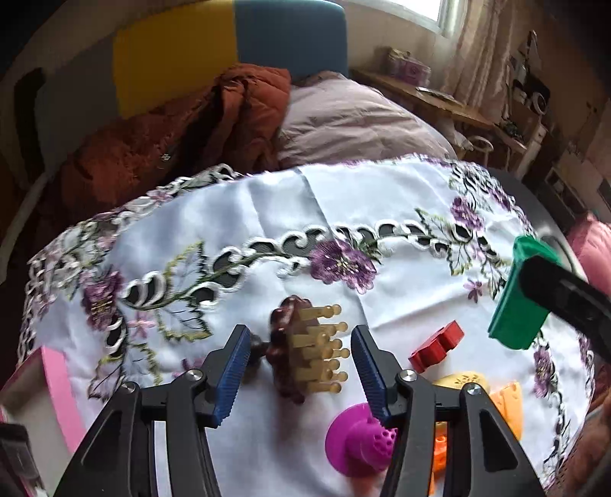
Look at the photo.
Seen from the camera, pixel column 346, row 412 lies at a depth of 13.4 centimeters.
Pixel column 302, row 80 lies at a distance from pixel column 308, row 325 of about 75.2 centimeters.
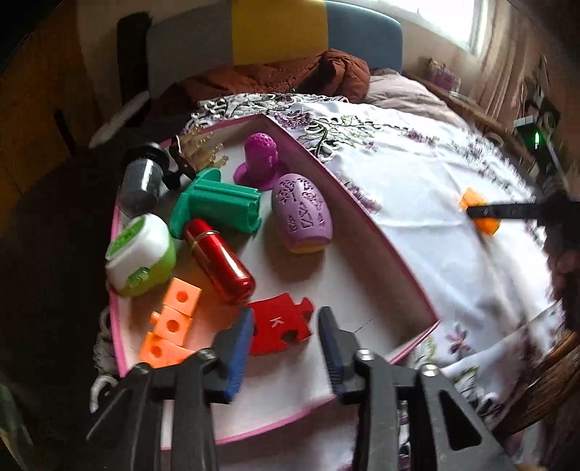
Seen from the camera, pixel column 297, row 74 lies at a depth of 51.1 centimeters.
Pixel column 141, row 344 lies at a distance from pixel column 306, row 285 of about 12.7 centimeters.
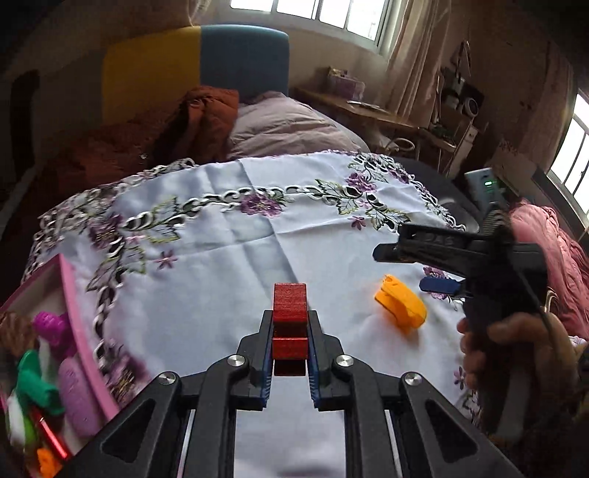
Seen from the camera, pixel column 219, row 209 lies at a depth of 29.3 centimeters.
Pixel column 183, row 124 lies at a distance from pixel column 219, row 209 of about 37.3 centimeters.
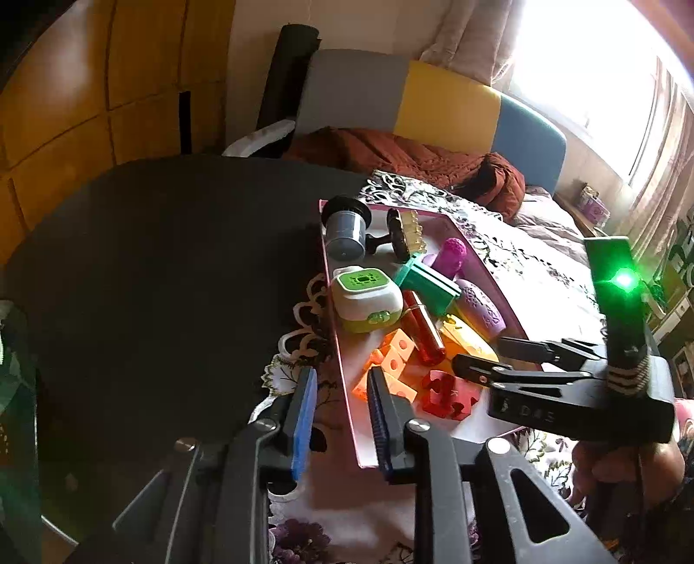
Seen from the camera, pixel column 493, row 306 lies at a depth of 23.9 centimeters.
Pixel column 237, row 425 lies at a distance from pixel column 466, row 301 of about 23.0 centimeters.
